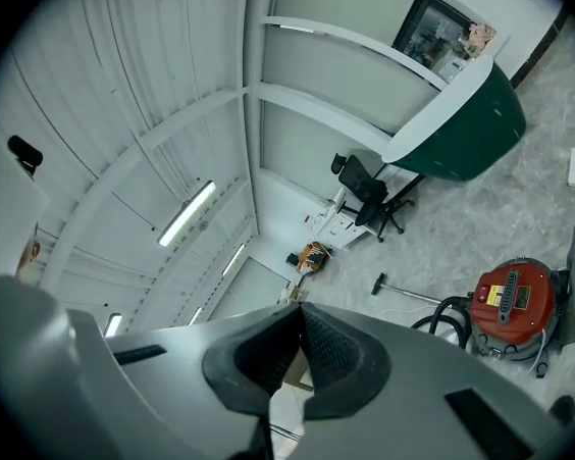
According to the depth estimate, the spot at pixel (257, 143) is 2.68 m from the camera.
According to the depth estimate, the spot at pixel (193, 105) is 1.42 m from the camera.
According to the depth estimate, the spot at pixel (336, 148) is 2.09 m from the camera.
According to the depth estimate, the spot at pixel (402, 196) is 1.89 m from the camera.
